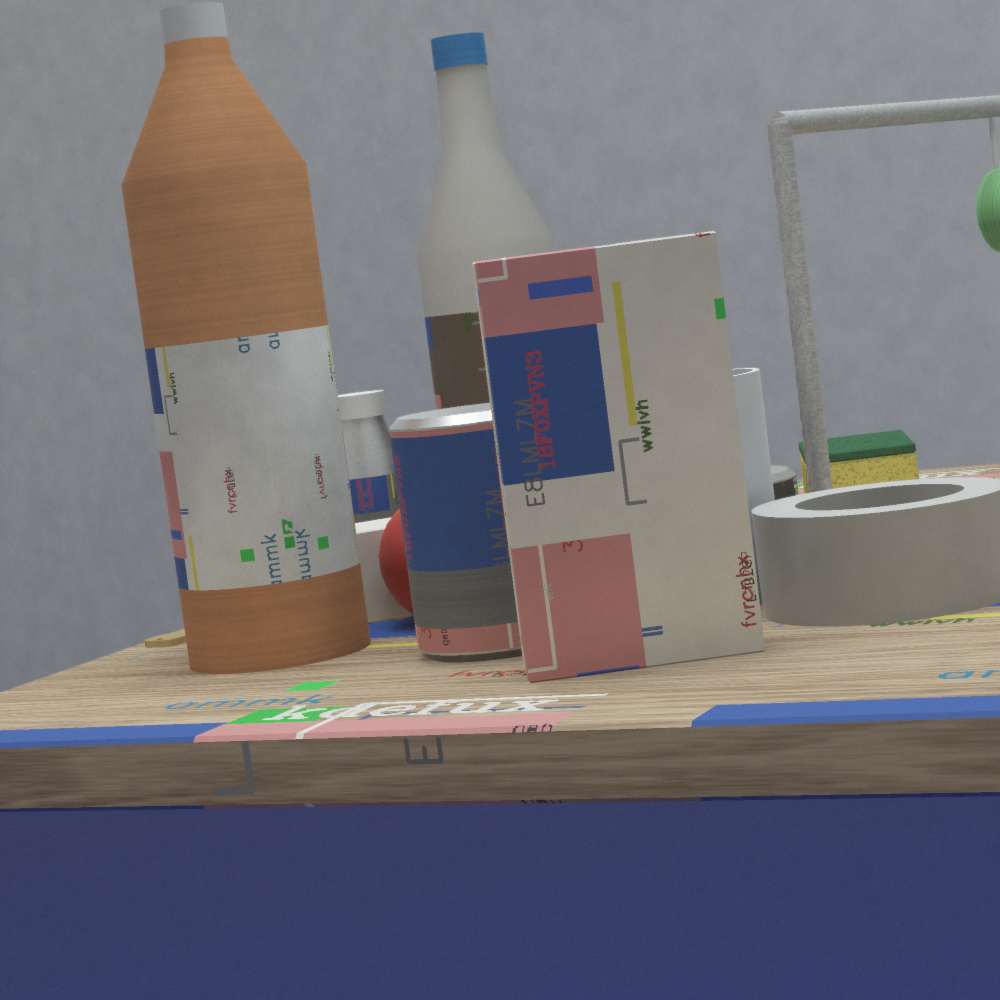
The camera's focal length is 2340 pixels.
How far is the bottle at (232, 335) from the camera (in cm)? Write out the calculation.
True span ≈ 8.6 cm
Edges: (145, 348), (327, 323)
Span in the image = sqrt((327 - 145)^2 + (348 - 323)^2) = 184 px
Distance = focal length * true span / span in the image = 2340 * 8.6 / 184 = 109.4 cm
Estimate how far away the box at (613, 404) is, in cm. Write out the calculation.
True span ≈ 17.5 cm
Edges: (593, 246), (647, 667)
Span in the image = sqrt((647 - 593)^2 + (667 - 246)^2) = 424 px
Distance = focal length * true span / span in the image = 2340 * 17.5 / 424 = 96.6 cm
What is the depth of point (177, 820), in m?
4.888
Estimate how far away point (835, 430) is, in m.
4.664
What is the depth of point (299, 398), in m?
1.087
